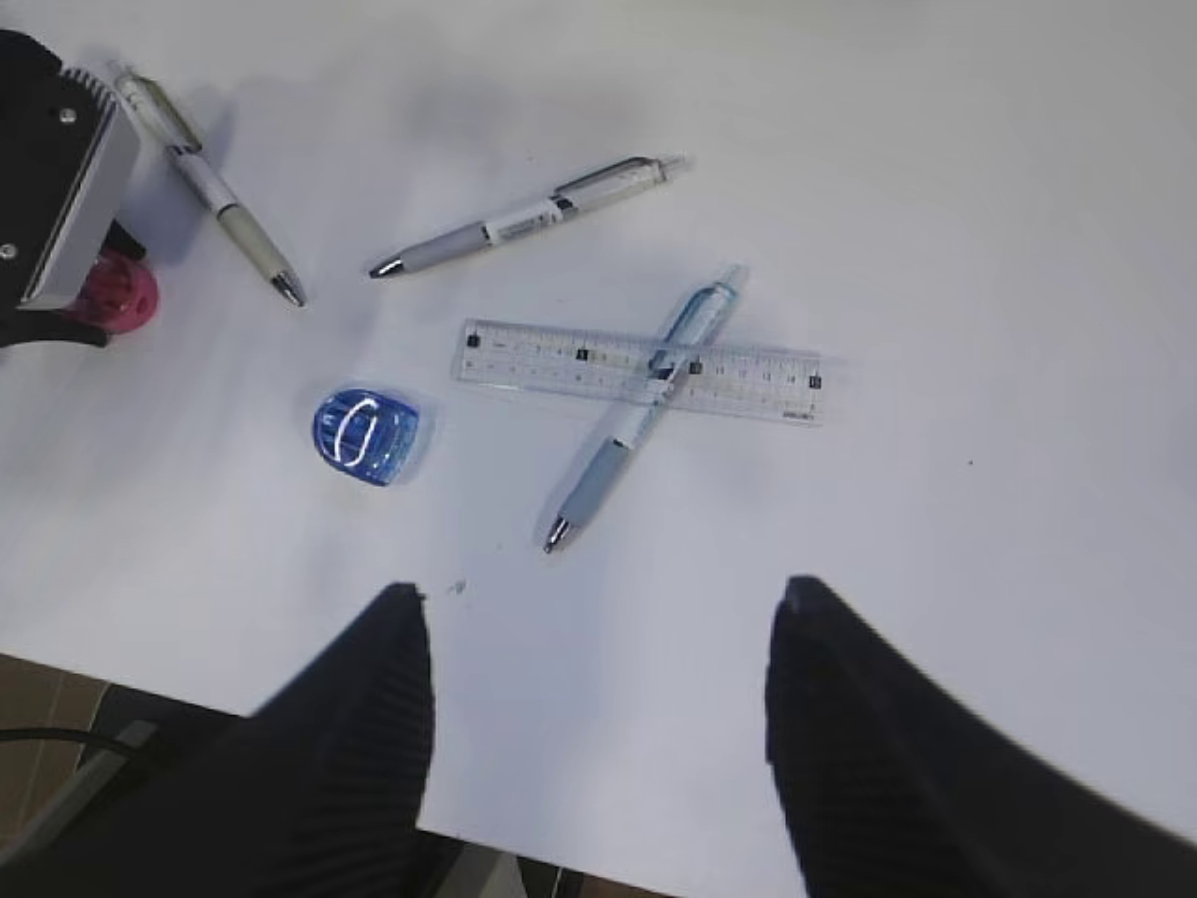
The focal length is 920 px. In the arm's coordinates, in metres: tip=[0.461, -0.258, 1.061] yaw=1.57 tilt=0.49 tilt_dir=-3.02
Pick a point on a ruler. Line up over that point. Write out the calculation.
Ruler: pixel (775, 384)
Going straight down, the gripper lands at: (619, 510)
Gap right in the picture ≈ 0.067 m
Gap up in the picture ≈ 0.053 m
Picture right, in the arm's axes = (cos(yaw), sin(yaw)) = (cos(1.57), sin(1.57)) = (0.001, 1.000)
Picture up, in the arm's axes = (-sin(yaw), cos(yaw)) = (-1.000, 0.001)
Move = gap right · picture right + gap up · picture up = 0.067 · (0.001, 1.000) + 0.053 · (-1.000, 0.001) = (-0.053, 0.067) m
New position = tip + move = (0.461, -0.258) + (-0.053, 0.067) = (0.408, -0.191) m
Length of the move = √((-0.053)² + 0.067²) = 0.085 m
Lined up before moving (within 0.02 m)? 0.085 ≥ 0.02, so no
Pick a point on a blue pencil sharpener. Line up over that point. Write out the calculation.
Blue pencil sharpener: pixel (363, 429)
Going straight down, the gripper lands at: (619, 510)
Gap right in the picture ≈ -0.106 m
Gap up in the picture ≈ 0.034 m
Picture right, in the arm's axes = (cos(yaw), sin(yaw)) = (cos(1.57), sin(1.57)) = (0.001, 1.000)
Picture up, in the arm's axes = (-sin(yaw), cos(yaw)) = (-1.000, 0.001)
Move = gap right · picture right + gap up · picture up = -0.106 · (0.001, 1.000) + 0.034 · (-1.000, 0.001) = (-0.034, -0.106) m
New position = tip + move = (0.461, -0.258) + (-0.034, -0.106) = (0.427, -0.364) m
Length of the move = √((-0.034)² + (-0.106)²) = 0.111 m
Lined up before moving (within 0.02 m)? 0.111 ≥ 0.02, so no
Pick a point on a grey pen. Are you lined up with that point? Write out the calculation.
Grey pen: pixel (704, 313)
Going straight down, the gripper lands at: (619, 510)
Gap right in the picture ≈ 0.036 m
Gap up in the picture ≈ 0.084 m
Picture right, in the arm's axes = (cos(yaw), sin(yaw)) = (cos(1.57), sin(1.57)) = (0.001, 1.000)
Picture up, in the arm's axes = (-sin(yaw), cos(yaw)) = (-1.000, 0.001)
Move = gap right · picture right + gap up · picture up = 0.036 · (0.001, 1.000) + 0.084 · (-1.000, 0.001) = (-0.084, 0.036) m
New position = tip + move = (0.461, -0.258) + (-0.084, 0.036) = (0.377, -0.222) m
Length of the move = √((-0.084)² + 0.036²) = 0.091 m
Lined up (within 0.02 m)? 0.091 ≥ 0.02, so no
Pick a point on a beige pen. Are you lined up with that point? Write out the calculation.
Beige pen: pixel (139, 92)
Going straight down, the gripper lands at: (619, 510)
Gap right in the picture ≈ -0.218 m
Gap up in the picture ≈ 0.189 m
Picture right, in the arm's axes = (cos(yaw), sin(yaw)) = (cos(1.57), sin(1.57)) = (0.001, 1.000)
Picture up, in the arm's axes = (-sin(yaw), cos(yaw)) = (-1.000, 0.001)
Move = gap right · picture right + gap up · picture up = -0.218 · (0.001, 1.000) + 0.189 · (-1.000, 0.001) = (-0.189, -0.218) m
New position = tip + move = (0.461, -0.258) + (-0.189, -0.218) = (0.272, -0.476) m
Length of the move = √((-0.189)² + (-0.218)²) = 0.289 m
Lined up (within 0.02 m)? 0.289 ≥ 0.02, so no
